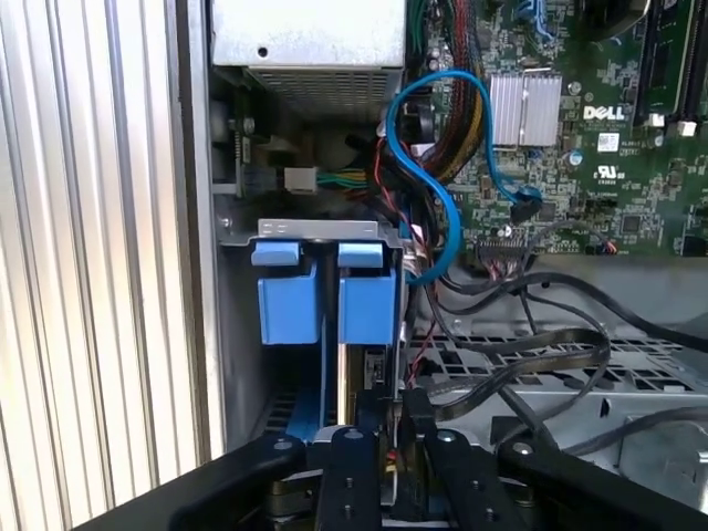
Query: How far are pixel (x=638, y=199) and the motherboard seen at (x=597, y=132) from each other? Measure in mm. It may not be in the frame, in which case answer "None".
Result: The estimated distance from the motherboard seen at (x=597, y=132) to pixel (x=638, y=199) is 54 mm.
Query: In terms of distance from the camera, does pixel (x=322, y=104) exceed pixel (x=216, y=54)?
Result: yep
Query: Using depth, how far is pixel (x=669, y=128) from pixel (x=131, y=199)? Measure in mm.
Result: The 3D distance between pixel (x=669, y=128) and pixel (x=131, y=199) comes to 359 mm.
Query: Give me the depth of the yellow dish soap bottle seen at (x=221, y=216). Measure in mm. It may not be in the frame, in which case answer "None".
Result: None
